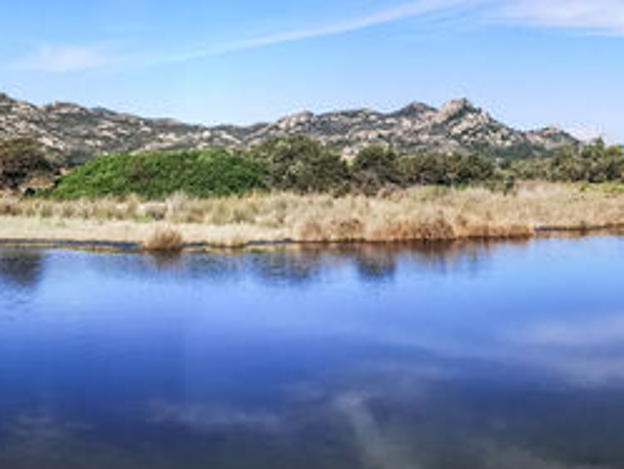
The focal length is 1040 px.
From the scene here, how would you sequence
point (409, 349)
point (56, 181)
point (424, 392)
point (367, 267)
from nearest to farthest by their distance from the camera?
1. point (424, 392)
2. point (409, 349)
3. point (367, 267)
4. point (56, 181)

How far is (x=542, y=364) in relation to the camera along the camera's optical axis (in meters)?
16.5

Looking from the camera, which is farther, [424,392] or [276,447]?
[424,392]

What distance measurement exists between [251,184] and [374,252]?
84.7 feet

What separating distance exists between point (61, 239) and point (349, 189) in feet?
71.9

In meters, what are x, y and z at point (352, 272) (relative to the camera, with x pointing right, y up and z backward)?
(1.22, -1.09, -30.31)

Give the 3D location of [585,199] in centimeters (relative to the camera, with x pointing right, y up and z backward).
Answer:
(1440, 187, -5334)

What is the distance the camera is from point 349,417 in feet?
44.9

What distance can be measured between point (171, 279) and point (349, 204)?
1822 cm

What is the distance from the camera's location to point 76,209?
49.8 meters

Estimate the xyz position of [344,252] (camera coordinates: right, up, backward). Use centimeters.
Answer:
(120, -61, -3621)

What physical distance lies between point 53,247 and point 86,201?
12.5 metres

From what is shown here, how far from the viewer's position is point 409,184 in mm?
65989

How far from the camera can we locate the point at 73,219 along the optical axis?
47.2 meters

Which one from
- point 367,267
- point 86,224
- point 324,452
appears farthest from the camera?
point 86,224

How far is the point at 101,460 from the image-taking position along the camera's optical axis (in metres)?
12.2

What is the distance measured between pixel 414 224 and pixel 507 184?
26741mm

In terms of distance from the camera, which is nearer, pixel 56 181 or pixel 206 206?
pixel 206 206

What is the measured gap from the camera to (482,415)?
13.4 m

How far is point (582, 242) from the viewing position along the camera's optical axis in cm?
3984

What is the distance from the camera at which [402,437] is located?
12.6m

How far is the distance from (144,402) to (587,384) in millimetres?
6333

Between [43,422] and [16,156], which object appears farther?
[16,156]
